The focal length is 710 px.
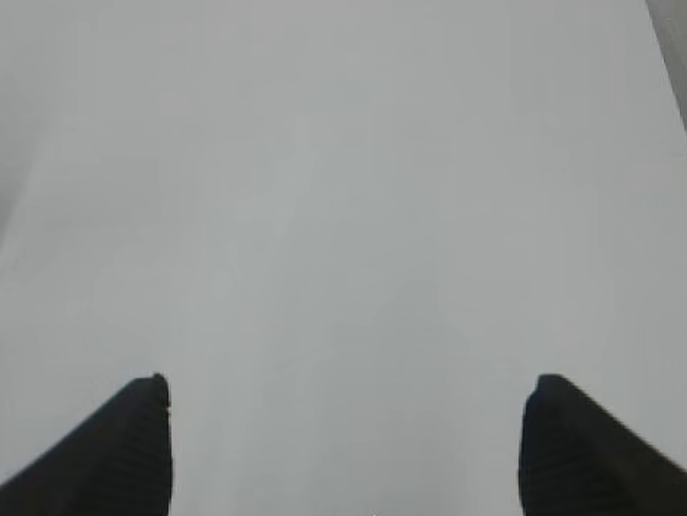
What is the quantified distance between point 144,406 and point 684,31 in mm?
681

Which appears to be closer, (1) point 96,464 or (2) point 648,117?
(1) point 96,464

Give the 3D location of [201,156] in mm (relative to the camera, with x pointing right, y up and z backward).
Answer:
(-92, 66, -461)

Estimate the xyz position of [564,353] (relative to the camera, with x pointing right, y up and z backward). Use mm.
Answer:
(119, -52, -384)

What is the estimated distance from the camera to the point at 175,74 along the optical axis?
1.665 feet

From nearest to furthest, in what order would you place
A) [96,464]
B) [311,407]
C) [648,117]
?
[96,464] < [311,407] < [648,117]

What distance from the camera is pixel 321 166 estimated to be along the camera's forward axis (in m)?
0.460

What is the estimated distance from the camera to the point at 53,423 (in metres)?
0.349

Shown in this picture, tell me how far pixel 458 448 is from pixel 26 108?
35.6cm

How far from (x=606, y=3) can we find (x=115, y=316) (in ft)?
1.498

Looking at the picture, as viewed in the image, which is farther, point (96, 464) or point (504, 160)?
point (504, 160)

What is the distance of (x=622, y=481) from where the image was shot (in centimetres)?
8.4

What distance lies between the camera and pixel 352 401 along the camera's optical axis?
0.362 metres

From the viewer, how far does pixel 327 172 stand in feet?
1.503

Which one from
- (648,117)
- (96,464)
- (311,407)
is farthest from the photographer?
(648,117)

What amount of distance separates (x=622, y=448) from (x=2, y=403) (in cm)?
33.7

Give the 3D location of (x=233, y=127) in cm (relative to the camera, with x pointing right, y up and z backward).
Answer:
(-7.4, 8.8, -47.9)

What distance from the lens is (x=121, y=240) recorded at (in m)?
0.418

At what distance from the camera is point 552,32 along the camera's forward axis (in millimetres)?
556

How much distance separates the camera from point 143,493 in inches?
3.97

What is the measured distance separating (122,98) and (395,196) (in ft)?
0.663

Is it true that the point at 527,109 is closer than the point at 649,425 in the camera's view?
No

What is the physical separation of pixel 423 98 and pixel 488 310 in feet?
0.588
